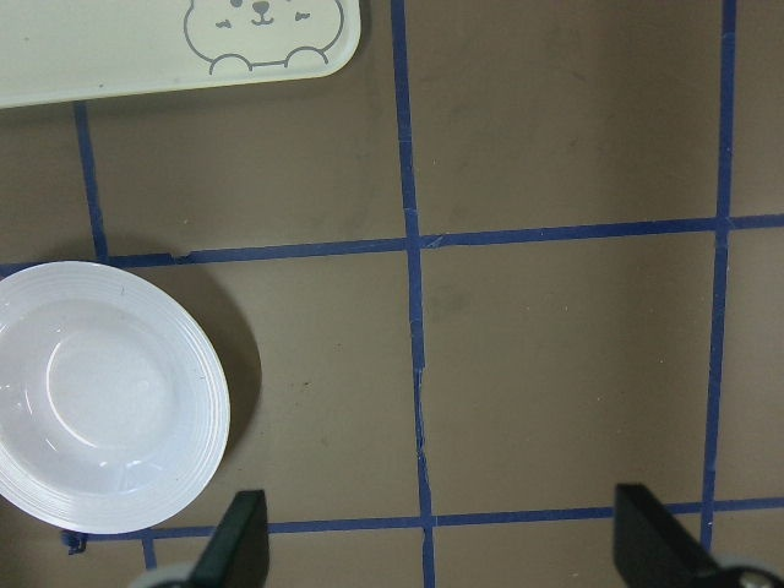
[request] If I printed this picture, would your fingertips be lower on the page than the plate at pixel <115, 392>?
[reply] Yes.
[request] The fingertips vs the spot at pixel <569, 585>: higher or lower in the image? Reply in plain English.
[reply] In the image, the fingertips appear higher than the spot at pixel <569, 585>.
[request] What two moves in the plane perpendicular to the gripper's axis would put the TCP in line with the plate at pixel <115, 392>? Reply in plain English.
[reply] Move the gripper 24.3 cm left and 5.8 cm down.
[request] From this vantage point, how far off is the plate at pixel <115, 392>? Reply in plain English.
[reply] 47.0 cm from the camera.
